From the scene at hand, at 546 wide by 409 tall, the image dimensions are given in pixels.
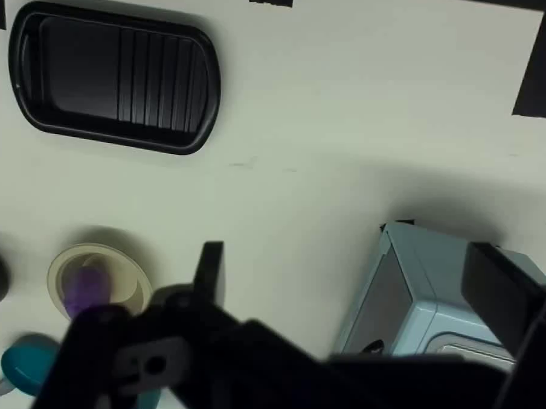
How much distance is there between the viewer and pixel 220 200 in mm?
607

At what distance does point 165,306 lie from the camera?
0.113 meters

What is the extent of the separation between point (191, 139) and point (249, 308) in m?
0.278

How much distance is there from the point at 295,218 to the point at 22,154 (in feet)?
1.261

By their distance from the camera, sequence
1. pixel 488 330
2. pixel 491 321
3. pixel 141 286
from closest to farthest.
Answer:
pixel 491 321
pixel 488 330
pixel 141 286

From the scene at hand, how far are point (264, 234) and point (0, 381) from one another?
1.814 feet

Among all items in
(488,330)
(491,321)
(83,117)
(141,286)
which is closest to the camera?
(491,321)

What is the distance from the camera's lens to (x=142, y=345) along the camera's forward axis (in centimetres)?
11.0

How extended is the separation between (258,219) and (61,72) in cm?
31.5

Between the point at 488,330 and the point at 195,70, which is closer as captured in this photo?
the point at 488,330

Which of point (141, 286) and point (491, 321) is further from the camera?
point (141, 286)

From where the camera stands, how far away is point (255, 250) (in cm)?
63.5

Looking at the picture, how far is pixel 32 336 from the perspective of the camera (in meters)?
0.723

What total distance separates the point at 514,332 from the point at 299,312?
1.826ft

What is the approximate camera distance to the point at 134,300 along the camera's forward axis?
2.175 feet

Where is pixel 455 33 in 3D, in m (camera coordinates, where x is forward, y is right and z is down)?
(0.507, 0.205, -0.193)

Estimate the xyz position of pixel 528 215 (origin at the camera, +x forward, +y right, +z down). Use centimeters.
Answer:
(59.2, 33.2, 1.5)

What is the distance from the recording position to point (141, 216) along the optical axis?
24.55 inches

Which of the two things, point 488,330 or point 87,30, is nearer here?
point 488,330

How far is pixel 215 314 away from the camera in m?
0.110

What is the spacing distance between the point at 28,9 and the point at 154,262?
36.2cm

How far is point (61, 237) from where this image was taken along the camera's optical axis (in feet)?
2.120

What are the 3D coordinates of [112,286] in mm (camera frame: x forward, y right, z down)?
(664, -243, 124)
